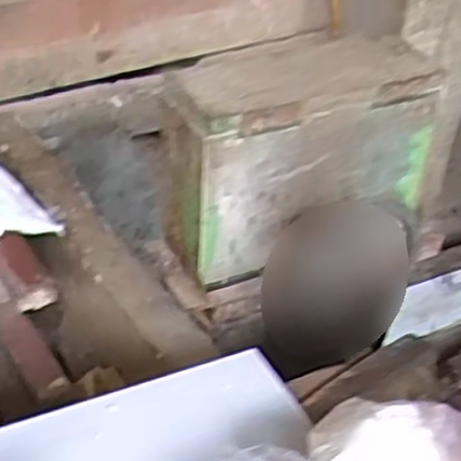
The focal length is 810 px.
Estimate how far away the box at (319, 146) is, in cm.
106.9
